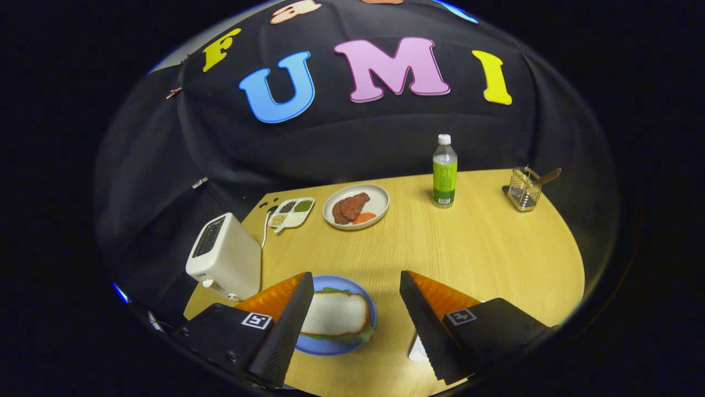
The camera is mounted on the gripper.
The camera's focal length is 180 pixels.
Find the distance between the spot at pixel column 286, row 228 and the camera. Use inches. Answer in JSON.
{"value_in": 22.2}
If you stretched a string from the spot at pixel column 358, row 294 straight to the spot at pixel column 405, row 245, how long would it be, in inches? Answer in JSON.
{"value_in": 6.8}
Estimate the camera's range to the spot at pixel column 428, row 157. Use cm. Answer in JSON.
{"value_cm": 62.0}
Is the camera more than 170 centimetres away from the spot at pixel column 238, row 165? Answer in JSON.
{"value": false}
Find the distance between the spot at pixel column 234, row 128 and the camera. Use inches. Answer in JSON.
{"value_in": 24.9}
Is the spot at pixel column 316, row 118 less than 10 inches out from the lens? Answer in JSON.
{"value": false}
